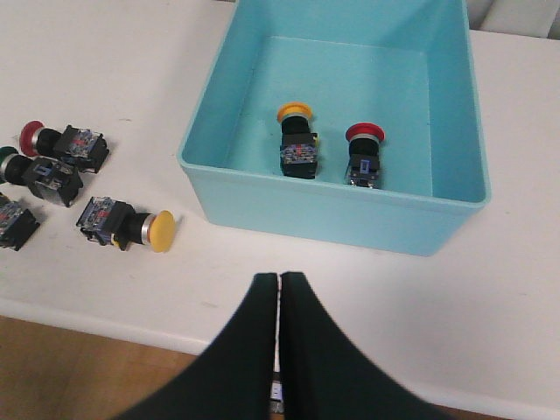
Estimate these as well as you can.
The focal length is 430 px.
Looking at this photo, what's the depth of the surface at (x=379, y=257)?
~16 inches
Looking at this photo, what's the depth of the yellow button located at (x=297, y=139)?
~17 inches
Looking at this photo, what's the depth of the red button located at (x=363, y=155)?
~16 inches
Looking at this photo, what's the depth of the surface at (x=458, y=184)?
~15 inches
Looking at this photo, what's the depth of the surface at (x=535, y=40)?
~23 inches
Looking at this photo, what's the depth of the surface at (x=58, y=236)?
~16 inches
